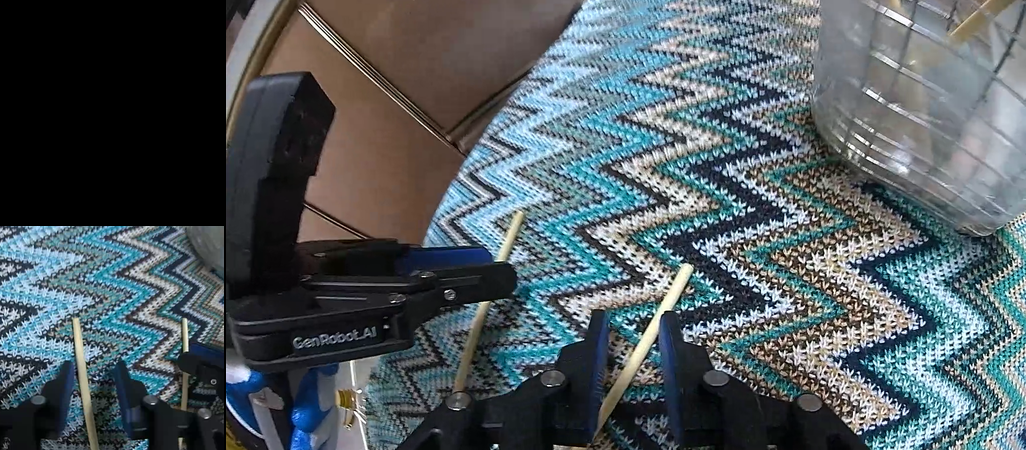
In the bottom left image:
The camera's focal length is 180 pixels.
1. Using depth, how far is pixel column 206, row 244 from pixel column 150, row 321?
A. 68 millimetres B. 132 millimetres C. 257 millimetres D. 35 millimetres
B
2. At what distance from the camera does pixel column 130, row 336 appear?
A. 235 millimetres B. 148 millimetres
B
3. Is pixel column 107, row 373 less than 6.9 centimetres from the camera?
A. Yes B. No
B
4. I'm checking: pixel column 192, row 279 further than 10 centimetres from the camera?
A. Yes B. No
A
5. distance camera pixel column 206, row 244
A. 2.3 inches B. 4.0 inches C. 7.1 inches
C
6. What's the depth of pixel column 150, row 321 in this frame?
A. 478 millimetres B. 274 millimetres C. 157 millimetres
C
